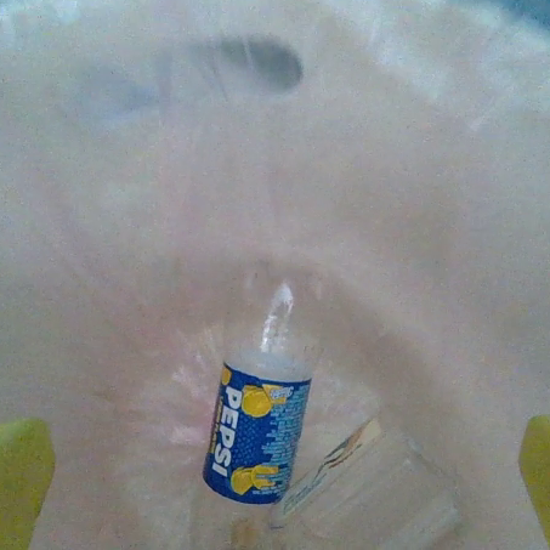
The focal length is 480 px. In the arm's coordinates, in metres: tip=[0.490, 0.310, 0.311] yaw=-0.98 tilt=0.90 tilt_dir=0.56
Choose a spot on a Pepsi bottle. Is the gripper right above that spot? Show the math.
Pepsi bottle: pixel (256, 435)
Going straight down, the gripper lands at: (275, 471)
Error right in the image ~ -0.010 m
Error up in the image ~ 0.019 m
Image right, in the arm's axes = (cos(yaw), sin(yaw)) = (cos(-0.98), sin(-0.98)) = (0.557, -0.830)
Image up, in the arm's axes = (-sin(yaw), cos(yaw)) = (0.830, 0.557)
Move = error right * image right + error up * image up = -0.010 * (0.557, -0.830) + 0.019 * (0.830, 0.557) = (0.010, 0.019) m
Goal = tip + move = (0.490, 0.310) + (0.010, 0.019) = (0.500, 0.329) m
Length of the move = sqrt(0.010**2 + 0.019**2) = 0.021 m
Lined up (within 0.02 m)? 0.021 >= 0.02, so no
